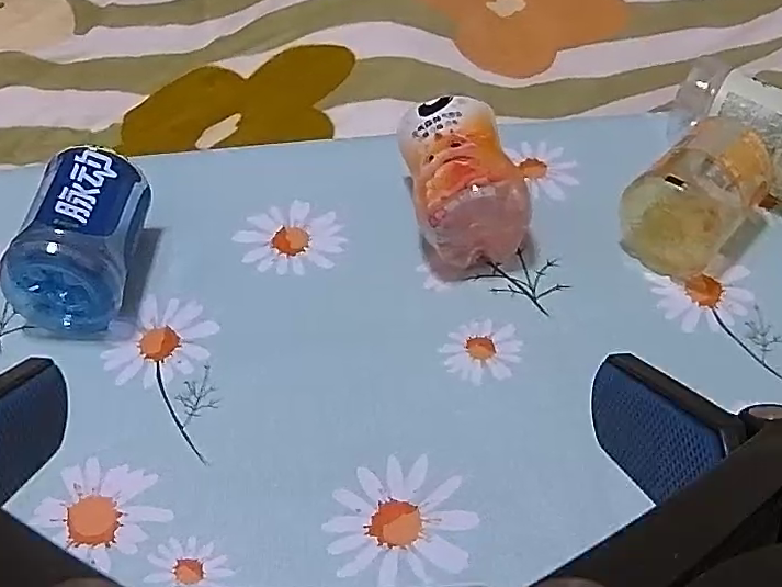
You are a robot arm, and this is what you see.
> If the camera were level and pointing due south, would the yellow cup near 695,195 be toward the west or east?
West
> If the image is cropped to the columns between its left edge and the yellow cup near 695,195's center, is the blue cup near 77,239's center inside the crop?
Yes
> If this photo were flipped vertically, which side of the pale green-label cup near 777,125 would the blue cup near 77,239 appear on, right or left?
Left
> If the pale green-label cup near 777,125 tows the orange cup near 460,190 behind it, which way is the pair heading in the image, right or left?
Right
